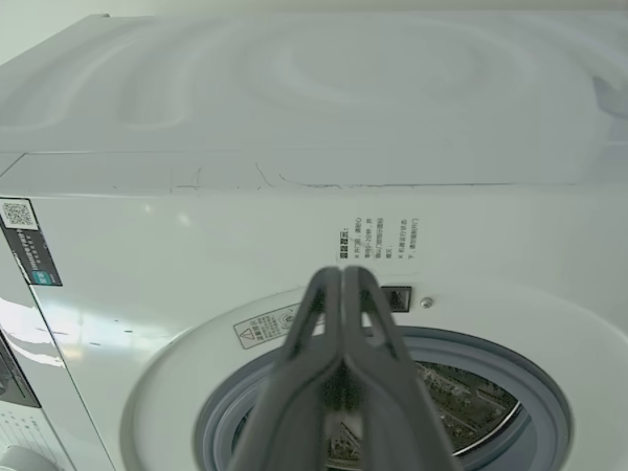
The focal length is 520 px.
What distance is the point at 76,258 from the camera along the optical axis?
0.327 meters

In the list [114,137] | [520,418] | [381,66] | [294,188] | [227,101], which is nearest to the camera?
[294,188]

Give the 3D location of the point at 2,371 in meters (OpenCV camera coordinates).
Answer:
(-0.240, 0.104, 0.401)

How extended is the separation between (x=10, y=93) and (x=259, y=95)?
20.2cm

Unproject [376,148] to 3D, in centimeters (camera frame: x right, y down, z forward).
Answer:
(3.9, -5.6, 33.0)

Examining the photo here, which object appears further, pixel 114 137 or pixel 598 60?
pixel 598 60

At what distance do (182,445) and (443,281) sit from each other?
287 mm

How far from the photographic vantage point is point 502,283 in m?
0.325

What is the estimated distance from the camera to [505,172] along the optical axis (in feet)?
0.984

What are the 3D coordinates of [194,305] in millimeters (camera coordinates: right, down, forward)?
(-80, 46, 344)

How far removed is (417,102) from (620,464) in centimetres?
38.9

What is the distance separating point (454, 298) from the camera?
358 millimetres

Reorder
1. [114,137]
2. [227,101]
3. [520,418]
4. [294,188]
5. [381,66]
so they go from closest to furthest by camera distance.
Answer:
[294,188], [114,137], [227,101], [381,66], [520,418]

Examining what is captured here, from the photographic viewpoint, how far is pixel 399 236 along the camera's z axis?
307 mm

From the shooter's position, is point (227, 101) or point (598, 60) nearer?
point (227, 101)

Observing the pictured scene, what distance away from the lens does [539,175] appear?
11.58 inches

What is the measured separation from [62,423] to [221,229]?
0.254m

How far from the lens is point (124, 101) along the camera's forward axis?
0.413 m

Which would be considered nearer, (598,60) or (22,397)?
(22,397)

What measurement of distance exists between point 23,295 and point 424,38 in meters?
0.473

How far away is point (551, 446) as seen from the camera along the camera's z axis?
455 mm

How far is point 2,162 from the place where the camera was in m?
0.330

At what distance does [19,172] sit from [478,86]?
0.348 m
